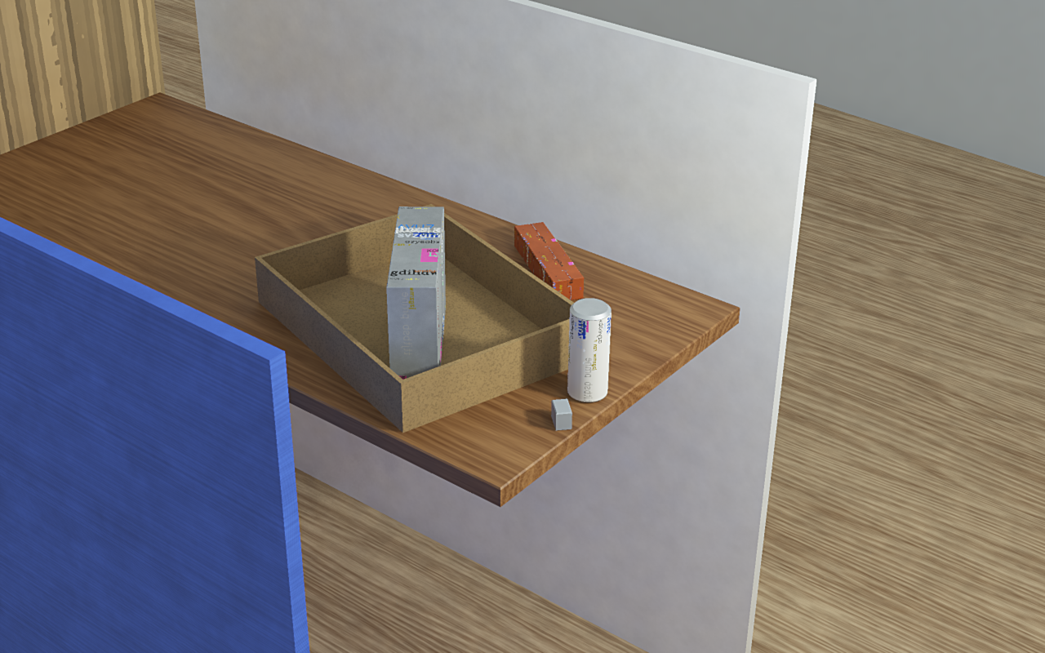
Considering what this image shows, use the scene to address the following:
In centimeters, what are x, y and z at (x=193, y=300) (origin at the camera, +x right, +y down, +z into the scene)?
(-47.9, -3.8, 226.9)

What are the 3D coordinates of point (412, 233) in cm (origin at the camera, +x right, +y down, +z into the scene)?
(-14.8, -12.6, 209.9)

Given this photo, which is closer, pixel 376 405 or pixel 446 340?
pixel 376 405

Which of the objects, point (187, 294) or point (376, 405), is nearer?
point (376, 405)

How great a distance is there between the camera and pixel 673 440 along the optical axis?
2.64 meters

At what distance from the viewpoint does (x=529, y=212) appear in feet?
8.62

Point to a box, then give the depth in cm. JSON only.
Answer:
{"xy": [416, 291], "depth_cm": 197.7}

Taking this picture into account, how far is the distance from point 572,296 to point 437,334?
328 mm

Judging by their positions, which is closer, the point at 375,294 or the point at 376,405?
the point at 376,405

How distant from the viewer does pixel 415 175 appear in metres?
2.77

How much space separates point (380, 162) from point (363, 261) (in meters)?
0.51

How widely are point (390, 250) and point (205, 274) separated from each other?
280mm

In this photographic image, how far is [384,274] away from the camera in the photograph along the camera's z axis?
2.33 meters

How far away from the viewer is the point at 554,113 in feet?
8.21

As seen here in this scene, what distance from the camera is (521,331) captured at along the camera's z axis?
219.8cm

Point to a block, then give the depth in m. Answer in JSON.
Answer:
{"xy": [561, 415], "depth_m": 1.984}

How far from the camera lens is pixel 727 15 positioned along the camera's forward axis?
5.24m

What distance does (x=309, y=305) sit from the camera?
211.6 cm

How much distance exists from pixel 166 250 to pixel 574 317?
0.75m
